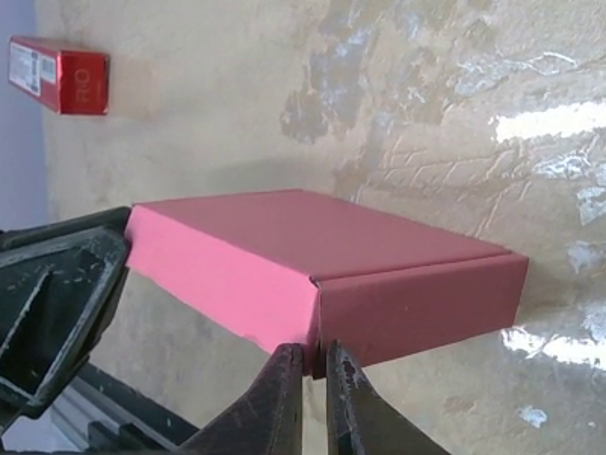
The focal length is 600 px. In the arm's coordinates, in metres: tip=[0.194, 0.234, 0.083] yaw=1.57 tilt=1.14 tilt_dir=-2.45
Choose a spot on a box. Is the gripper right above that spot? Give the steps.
Box: pixel (312, 269)
Spot straight below the gripper: (412, 342)
Gap right in the image ≈ -0.002 m
Gap up in the image ≈ 0.022 m
Image right, in the arm's axes = (cos(yaw), sin(yaw)) = (cos(1.57), sin(1.57)) = (0.001, 1.000)
Image up, in the arm's axes = (-sin(yaw), cos(yaw)) = (-1.000, 0.001)
Move = gap right × image right + gap up × image up = -0.002 × (0.001, 1.000) + 0.022 × (-1.000, 0.001) = (-0.022, -0.002) m
Target = tip + move = (0.194, 0.234) + (-0.022, -0.002) = (0.172, 0.232) m
Distance to move = √((-0.022)² + (-0.002)²) = 0.022 m
Lined up (within 0.02 m)? 0.022 ≥ 0.02, so no
